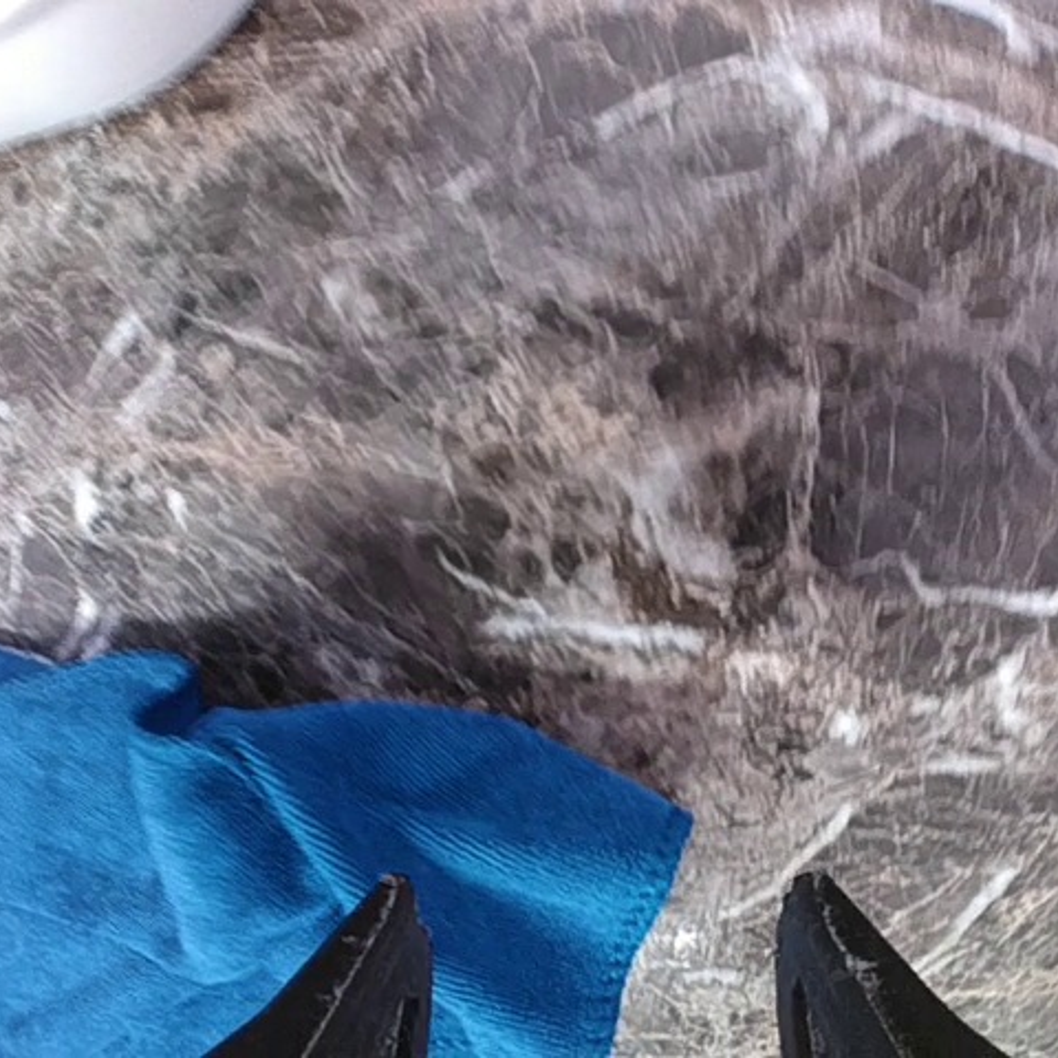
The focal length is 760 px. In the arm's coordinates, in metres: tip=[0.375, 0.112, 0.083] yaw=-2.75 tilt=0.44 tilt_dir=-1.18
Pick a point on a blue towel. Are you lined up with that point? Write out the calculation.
Blue towel: pixel (139, 858)
Spot straight below the gripper: (605, 793)
Error right in the image ≈ -0.124 m
Error up in the image ≈ -0.034 m
Image right, in the arm's axes = (cos(yaw), sin(yaw)) = (cos(-2.75), sin(-2.75)) = (-0.924, -0.382)
Image up, in the arm's axes = (-sin(yaw), cos(yaw)) = (0.382, -0.924)
Move = error right × image right + error up × image up = -0.124 × (-0.924, -0.382) + (-0.034) × (0.382, -0.924) = (0.102, 0.079) m
Goal = tip + move = (0.375, 0.112) + (0.102, 0.079) = (0.477, 0.191) m
Distance to move = √(0.102² + 0.079²) = 0.129 m
Lined up (within 0.02 m)? 0.129 ≥ 0.02, so no
